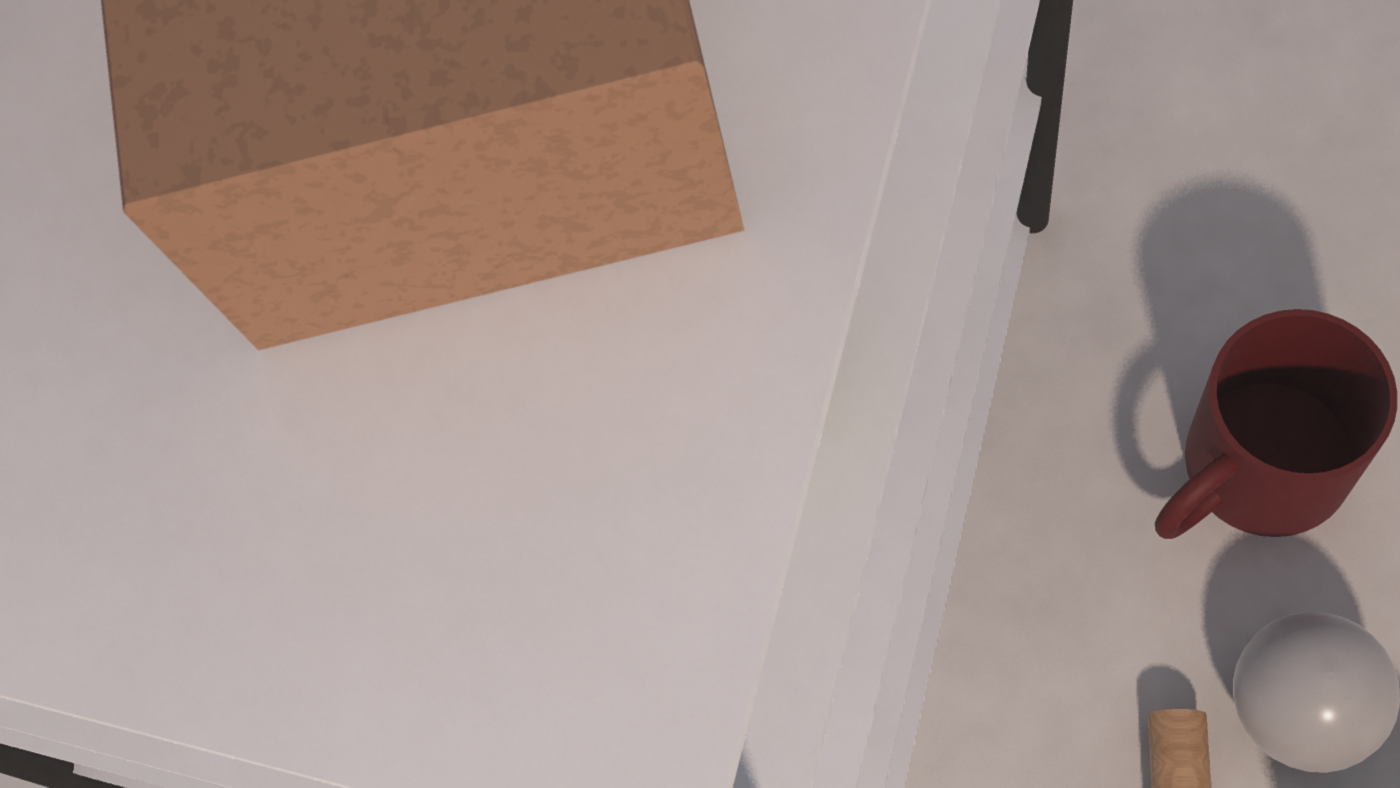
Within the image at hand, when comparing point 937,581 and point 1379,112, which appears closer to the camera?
point 937,581

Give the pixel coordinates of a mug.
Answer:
(1286, 420)

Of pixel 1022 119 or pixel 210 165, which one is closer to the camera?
pixel 210 165

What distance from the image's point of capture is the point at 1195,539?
843 mm

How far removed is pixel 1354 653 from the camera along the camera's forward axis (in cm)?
75.5

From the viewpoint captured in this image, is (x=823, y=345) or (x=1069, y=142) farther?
(x=1069, y=142)

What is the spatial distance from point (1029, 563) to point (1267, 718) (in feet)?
0.433

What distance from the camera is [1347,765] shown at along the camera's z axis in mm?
765

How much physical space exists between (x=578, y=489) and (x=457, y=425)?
26 mm

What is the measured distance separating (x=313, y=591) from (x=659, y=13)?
120mm

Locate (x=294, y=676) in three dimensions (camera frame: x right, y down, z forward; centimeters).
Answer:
(-7.1, 4.9, 32.5)

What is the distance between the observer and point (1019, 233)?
897mm

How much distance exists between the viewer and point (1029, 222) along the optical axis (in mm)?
893

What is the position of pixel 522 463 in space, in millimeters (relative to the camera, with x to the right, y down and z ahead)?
(-32, 12, 333)

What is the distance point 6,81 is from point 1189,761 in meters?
0.581

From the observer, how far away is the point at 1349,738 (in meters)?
0.752

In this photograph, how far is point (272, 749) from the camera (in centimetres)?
32.1

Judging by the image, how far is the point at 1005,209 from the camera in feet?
2.497
